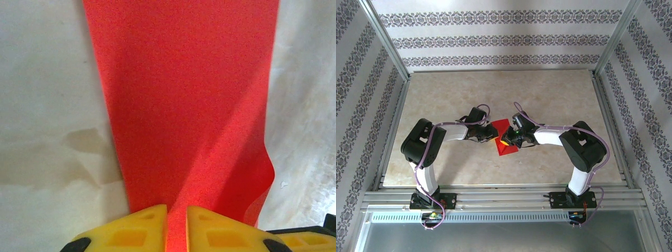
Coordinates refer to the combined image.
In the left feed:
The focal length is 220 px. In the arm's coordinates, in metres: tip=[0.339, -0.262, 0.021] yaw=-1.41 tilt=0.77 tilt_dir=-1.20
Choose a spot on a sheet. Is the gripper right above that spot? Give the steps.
Sheet: at (184, 100)
Spot straight below the gripper: (172, 212)
Offset right in the image ≈ 0.006 m
Offset up in the image ≈ 0.049 m
Image right, in the arm's axes = (cos(yaw), sin(yaw)) = (cos(-1.41), sin(-1.41)) = (0.160, -0.987)
Image up, in the arm's axes = (-sin(yaw), cos(yaw)) = (0.987, 0.160)
Move = offset right × image right + offset up × image up = 0.006 × (0.160, -0.987) + 0.049 × (0.987, 0.160) = (0.049, 0.002) m
Goal = tip + move = (0.339, -0.262) + (0.049, 0.002) = (0.388, -0.260) m
Length of the move = √(0.049² + 0.002²) = 0.049 m
Lined up (within 0.02 m)? 0.049 ≥ 0.02, so no
